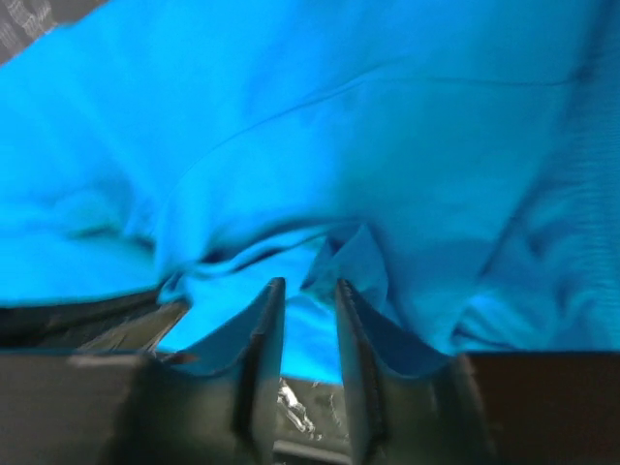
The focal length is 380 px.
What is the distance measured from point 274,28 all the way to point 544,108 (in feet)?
0.316

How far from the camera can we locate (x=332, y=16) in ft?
0.423

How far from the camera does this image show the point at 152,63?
0.171m

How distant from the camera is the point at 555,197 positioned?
12.4 centimetres

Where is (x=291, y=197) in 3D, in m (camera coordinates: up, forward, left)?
(0.017, 0.166, 0.010)

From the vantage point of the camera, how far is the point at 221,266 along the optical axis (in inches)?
7.68

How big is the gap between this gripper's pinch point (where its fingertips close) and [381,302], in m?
0.033

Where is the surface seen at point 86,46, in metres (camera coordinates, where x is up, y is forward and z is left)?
(0.093, 0.183, 0.111)

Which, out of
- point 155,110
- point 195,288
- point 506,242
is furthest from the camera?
point 195,288

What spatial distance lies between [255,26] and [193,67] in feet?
0.120

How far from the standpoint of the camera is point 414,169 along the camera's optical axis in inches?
5.46

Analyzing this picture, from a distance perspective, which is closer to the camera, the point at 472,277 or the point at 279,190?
the point at 472,277

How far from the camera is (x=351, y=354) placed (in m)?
0.088

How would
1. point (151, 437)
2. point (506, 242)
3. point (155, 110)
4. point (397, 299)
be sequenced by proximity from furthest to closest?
point (155, 110) > point (397, 299) > point (506, 242) > point (151, 437)

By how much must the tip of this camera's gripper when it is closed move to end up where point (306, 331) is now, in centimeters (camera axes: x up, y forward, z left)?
(-2.6, 3.3, 0.2)

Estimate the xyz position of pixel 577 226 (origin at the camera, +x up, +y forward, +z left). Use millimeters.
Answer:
(3, 124, -87)

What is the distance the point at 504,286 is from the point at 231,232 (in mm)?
123

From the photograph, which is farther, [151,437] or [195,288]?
[195,288]

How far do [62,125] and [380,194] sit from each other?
196 mm

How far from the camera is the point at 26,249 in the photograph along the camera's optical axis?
0.304 m

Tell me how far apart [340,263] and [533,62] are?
0.094 m

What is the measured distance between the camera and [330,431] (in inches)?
10.26

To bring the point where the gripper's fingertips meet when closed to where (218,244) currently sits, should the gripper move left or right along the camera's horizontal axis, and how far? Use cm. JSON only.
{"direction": "left", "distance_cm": 4.7}

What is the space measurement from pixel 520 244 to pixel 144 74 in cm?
17.7

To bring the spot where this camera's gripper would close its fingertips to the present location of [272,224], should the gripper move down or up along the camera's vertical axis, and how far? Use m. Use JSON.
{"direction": "up", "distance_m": 0.025}

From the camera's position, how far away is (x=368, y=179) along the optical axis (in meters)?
0.147

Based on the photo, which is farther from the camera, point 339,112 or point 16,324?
point 16,324
